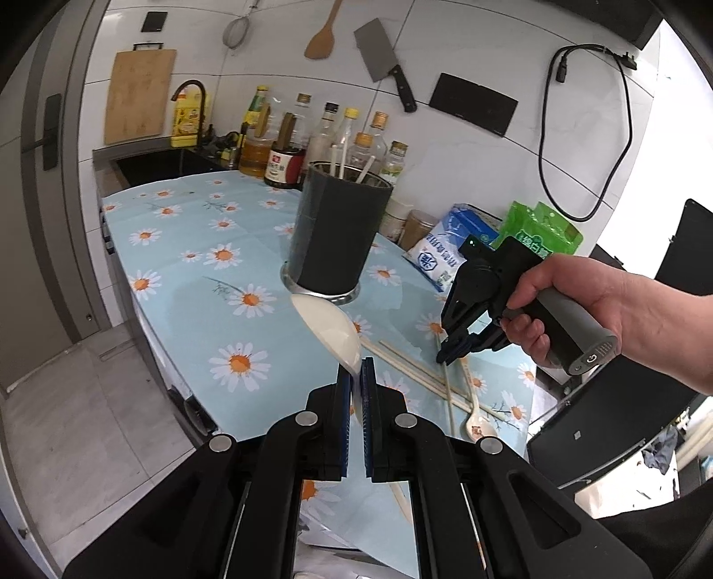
**Distance, the dark utensil holder at 337,232 to point 267,406 (cm)?**
20.2

**Say which is nearer to the lens: the dark utensil holder at 337,232 or the green bag at 539,232.**
dark utensil holder

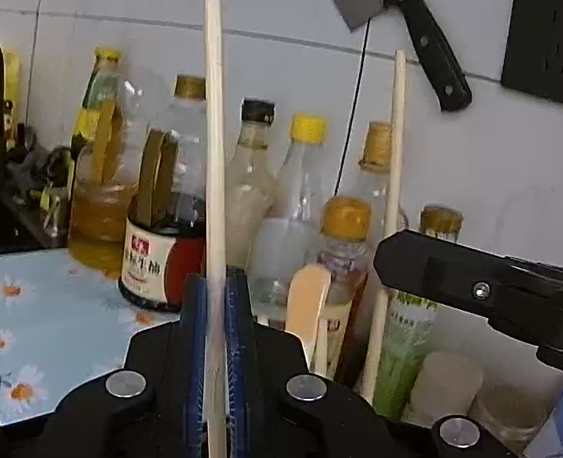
**Distance, the pale wooden chopstick at 214,127 to point 443,113 (cm)?**
31.1

**Say which is nearer to the lens: point 443,113 or the pale wooden chopstick at 214,127.**
pale wooden chopstick at 214,127

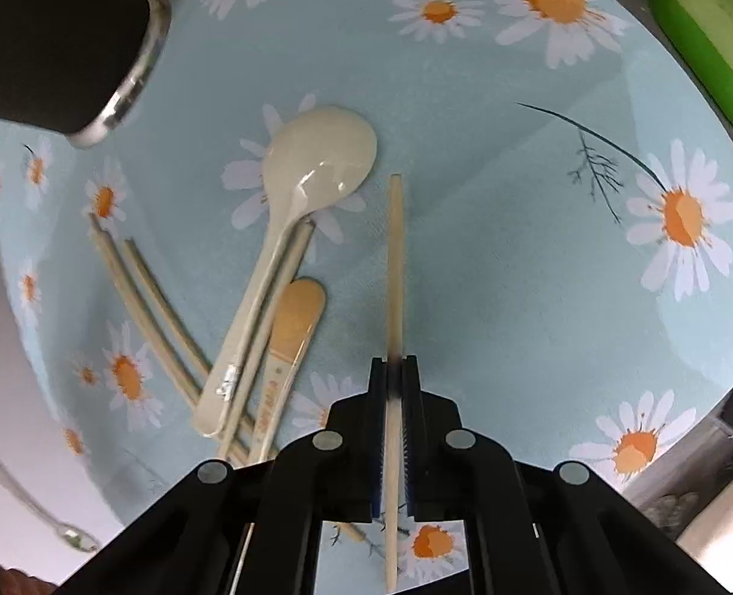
**Distance, the daisy-print tabletop at 514,264 to point 200,13 (cm)?**
21.1

**Say which is nearer to the lens: point 608,117 or point 251,252.**
point 608,117

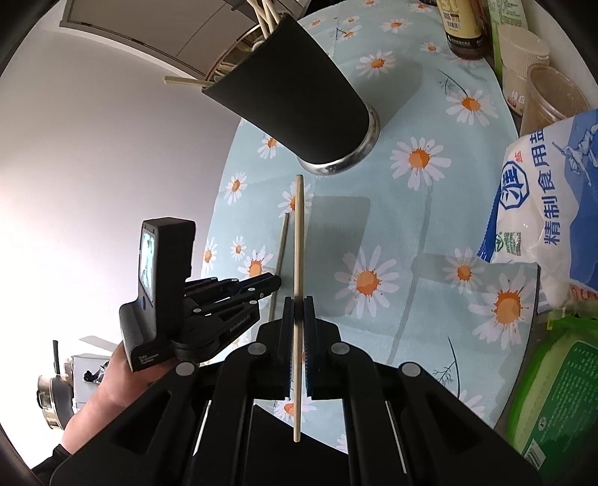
**Distance, point 335,168 to the cup at 295,97 (cm)?**
10.6

**Say which is nearer to the lens: point 260,255 or the cup at 295,97.**
cup at 295,97

